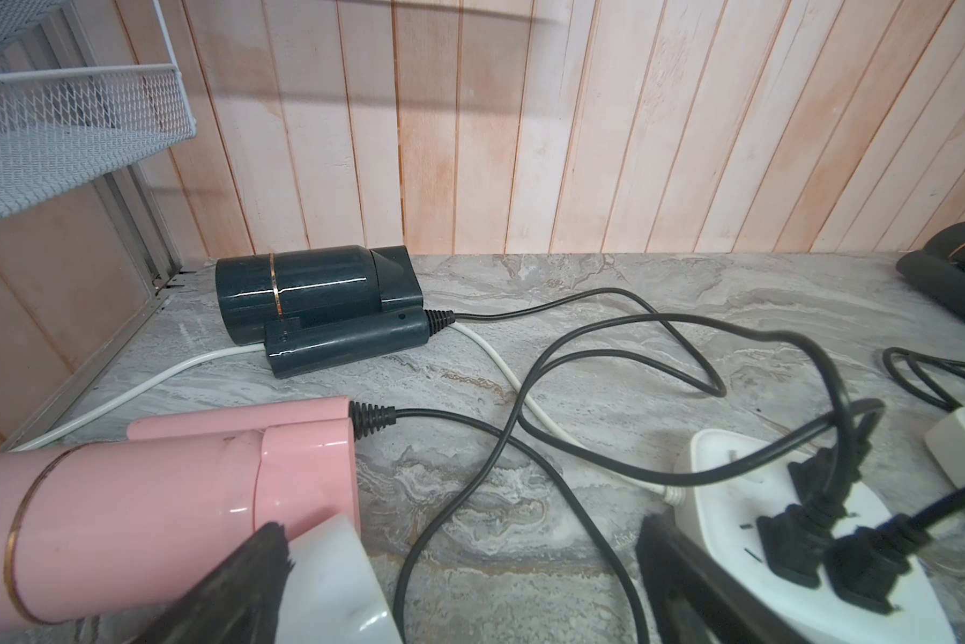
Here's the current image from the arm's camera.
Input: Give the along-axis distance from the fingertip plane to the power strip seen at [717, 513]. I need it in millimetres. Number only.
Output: 60
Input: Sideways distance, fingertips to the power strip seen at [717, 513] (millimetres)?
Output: 128 to the right
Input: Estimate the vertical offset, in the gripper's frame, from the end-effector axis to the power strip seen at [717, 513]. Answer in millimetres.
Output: 71 down
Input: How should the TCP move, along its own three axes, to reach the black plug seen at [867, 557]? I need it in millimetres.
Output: 166 to the right / 57 down / 30 forward
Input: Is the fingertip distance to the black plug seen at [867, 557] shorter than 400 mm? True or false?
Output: true
